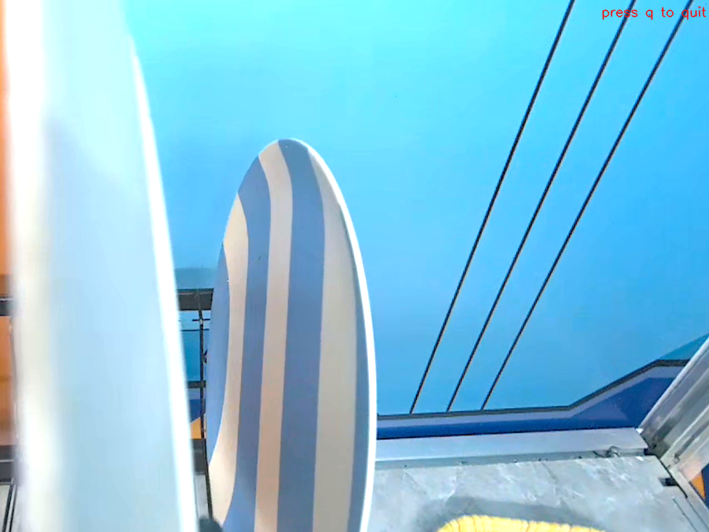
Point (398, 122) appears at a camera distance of 16 in.
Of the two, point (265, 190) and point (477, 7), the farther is point (477, 7).
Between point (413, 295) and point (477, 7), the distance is 9 in.
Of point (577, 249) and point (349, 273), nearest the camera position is point (349, 273).
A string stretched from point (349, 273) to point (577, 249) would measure 15 in.
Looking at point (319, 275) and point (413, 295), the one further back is point (413, 295).
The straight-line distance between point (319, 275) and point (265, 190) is 3 in.
